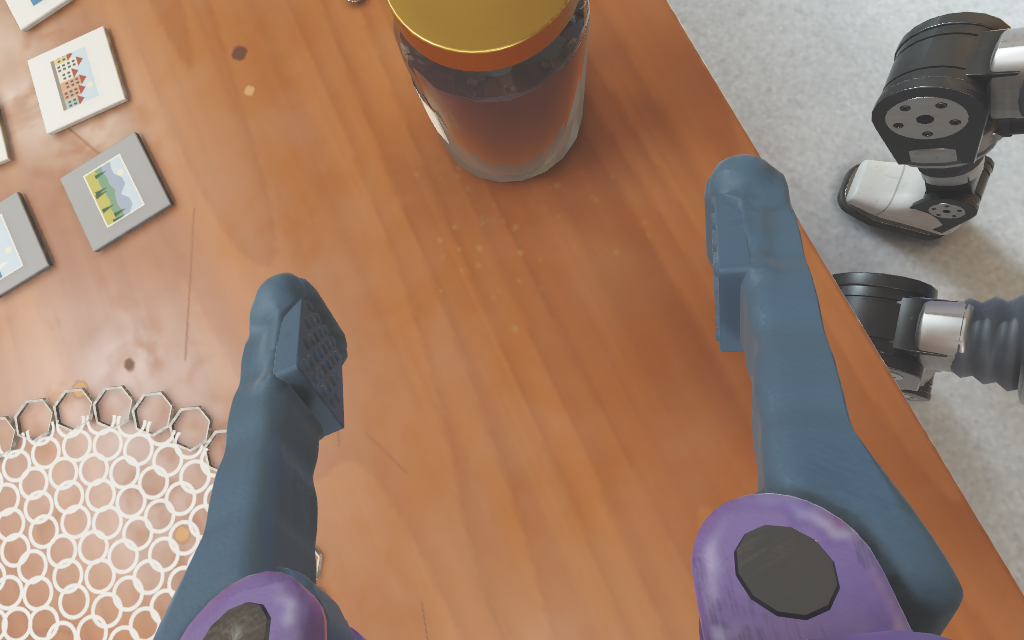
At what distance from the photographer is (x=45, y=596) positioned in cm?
25.2

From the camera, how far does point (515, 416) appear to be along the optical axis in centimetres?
24.2

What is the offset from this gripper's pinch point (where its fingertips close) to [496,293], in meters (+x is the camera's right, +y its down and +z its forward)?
(-0.006, 0.002, 0.115)

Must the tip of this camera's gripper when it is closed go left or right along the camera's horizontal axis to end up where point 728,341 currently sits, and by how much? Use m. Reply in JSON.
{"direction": "right", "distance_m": 0.045}

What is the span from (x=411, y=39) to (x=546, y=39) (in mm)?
45

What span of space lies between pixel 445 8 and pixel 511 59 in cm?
2.6

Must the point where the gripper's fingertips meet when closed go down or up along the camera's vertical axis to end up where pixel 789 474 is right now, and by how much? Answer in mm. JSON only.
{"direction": "down", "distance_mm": 34}

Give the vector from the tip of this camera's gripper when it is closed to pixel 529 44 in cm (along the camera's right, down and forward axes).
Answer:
(0.7, -7.3, 2.7)

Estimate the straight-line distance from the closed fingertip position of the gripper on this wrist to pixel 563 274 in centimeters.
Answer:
11.7

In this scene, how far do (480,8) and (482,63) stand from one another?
1.6cm

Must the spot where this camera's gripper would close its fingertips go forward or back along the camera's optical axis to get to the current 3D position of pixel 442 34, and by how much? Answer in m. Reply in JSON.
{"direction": "forward", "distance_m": 0.027}

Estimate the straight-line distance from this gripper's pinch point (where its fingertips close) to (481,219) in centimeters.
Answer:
12.8

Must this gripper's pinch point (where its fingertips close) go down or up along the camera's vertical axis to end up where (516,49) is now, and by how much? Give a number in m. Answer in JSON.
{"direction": "up", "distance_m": 0.071}

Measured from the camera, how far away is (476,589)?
0.233m

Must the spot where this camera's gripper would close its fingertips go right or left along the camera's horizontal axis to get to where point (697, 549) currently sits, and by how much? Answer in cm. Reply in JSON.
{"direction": "right", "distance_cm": 2.2}

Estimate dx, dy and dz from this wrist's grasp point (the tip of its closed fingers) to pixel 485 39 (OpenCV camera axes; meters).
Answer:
(-0.007, -0.073, 0.025)

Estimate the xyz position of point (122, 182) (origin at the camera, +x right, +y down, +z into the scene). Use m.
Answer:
(-0.213, -0.075, 0.276)

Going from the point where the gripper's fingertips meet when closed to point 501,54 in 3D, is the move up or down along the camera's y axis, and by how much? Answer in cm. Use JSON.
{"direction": "up", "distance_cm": 7.0}

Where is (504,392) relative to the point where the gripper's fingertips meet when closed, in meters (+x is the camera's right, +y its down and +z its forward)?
(-0.002, 0.050, 0.109)

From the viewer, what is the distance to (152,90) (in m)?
0.286
